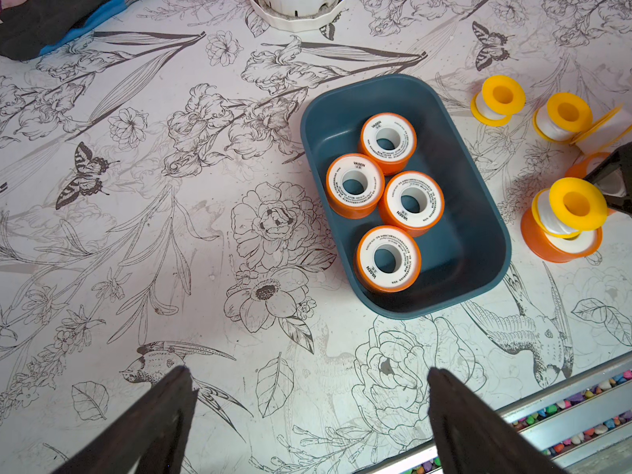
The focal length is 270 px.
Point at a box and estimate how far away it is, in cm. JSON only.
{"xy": [474, 230], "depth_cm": 29.4}
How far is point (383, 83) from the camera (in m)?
0.314
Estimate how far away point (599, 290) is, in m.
0.308
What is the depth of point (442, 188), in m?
0.331
